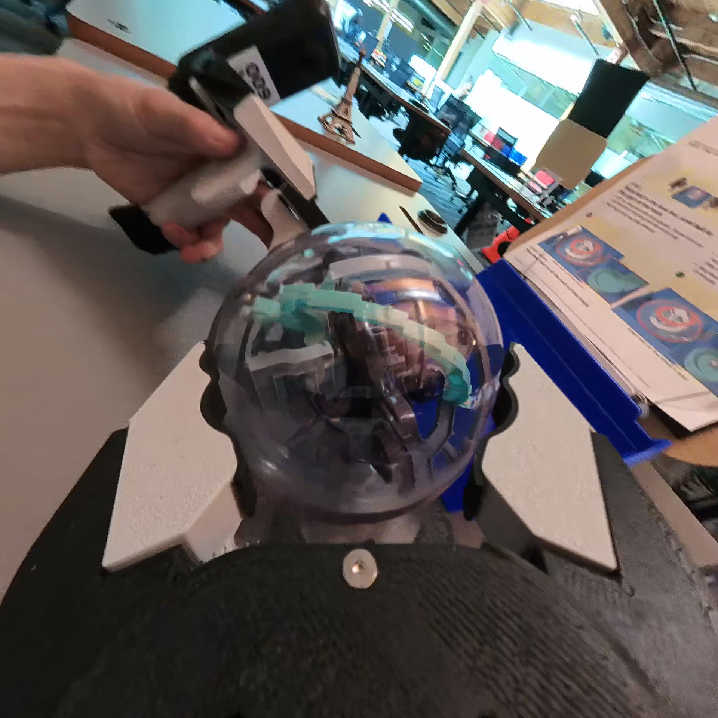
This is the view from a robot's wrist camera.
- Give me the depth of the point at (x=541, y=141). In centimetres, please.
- 458.3 centimetres
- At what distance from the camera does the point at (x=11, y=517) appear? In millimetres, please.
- 133 millimetres
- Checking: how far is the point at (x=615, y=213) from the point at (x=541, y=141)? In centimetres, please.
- 578.1 centimetres
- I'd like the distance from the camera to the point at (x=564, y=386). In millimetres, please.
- 344 millimetres
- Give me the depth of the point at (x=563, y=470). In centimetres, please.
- 7.0 centimetres
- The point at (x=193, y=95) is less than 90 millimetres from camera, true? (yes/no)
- no
